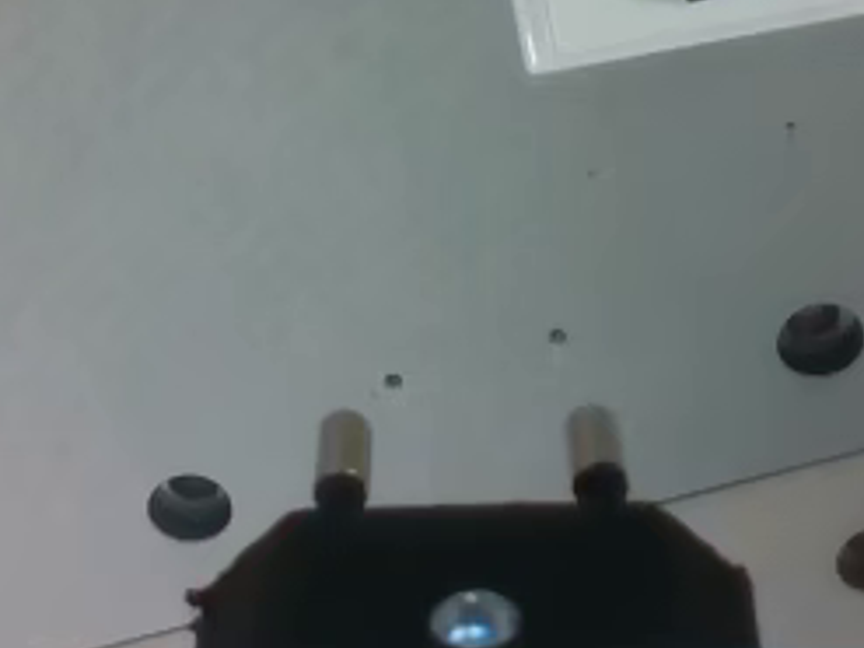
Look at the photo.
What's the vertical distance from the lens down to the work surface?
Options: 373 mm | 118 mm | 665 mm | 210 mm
373 mm
